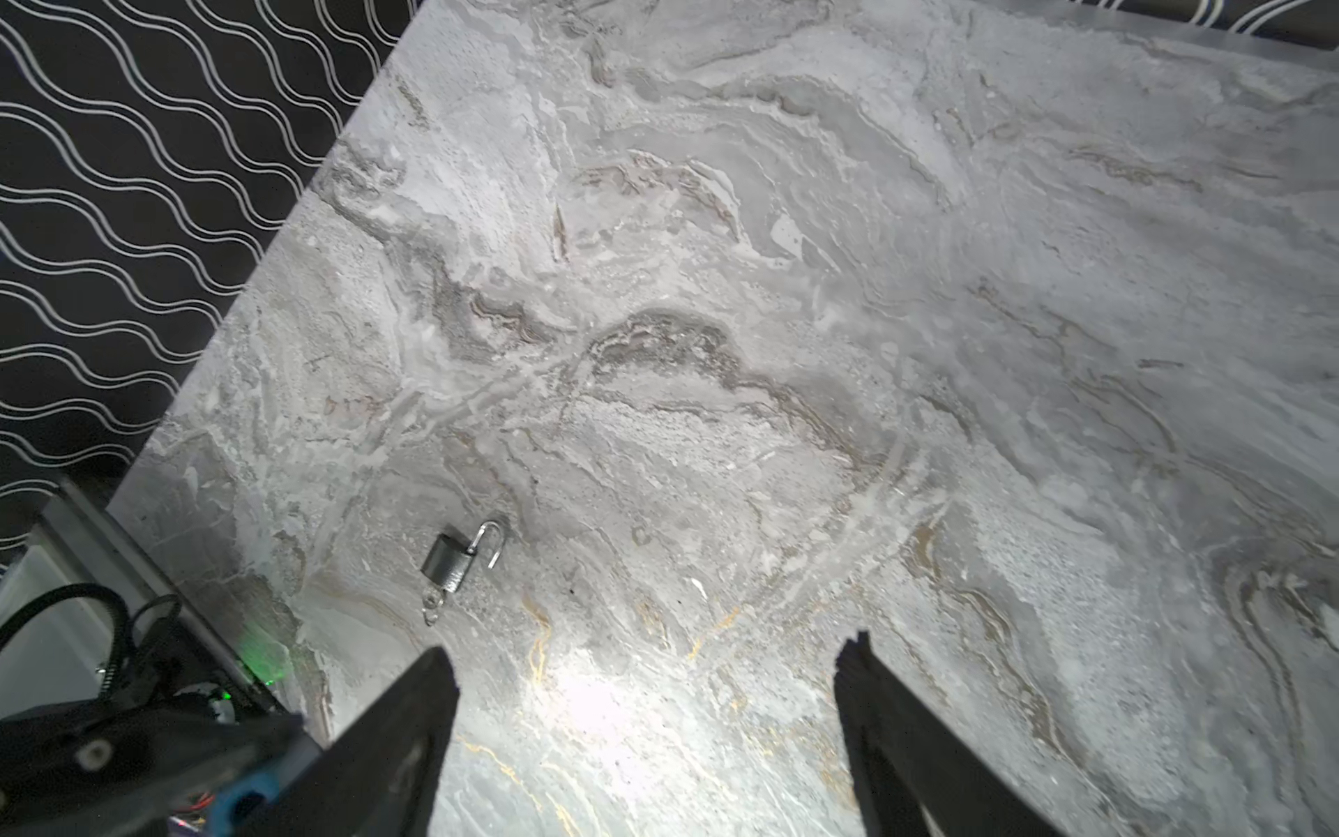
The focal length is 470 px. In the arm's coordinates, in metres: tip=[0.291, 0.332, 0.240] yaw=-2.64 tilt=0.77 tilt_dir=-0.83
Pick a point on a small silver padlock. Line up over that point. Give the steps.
Small silver padlock: pixel (450, 561)
Going straight down, the gripper lands at: (720, 584)
Offset right in the image ≈ -0.195 m
Offset up in the image ≈ 0.015 m
Image right, in the arm's axes = (cos(yaw), sin(yaw)) = (cos(-2.64), sin(-2.64)) = (-0.877, -0.481)
Image up, in the arm's axes = (-sin(yaw), cos(yaw)) = (0.481, -0.877)
Move = offset right × image right + offset up × image up = -0.195 × (-0.877, -0.481) + 0.015 × (0.481, -0.877) = (0.178, 0.081) m
New position = tip + move = (0.291, 0.332) + (0.178, 0.081) = (0.469, 0.413) m
Distance to move = √(0.178² + 0.081²) = 0.196 m
Lined up before the move (within 0.02 m)? 0.196 ≥ 0.02, so no
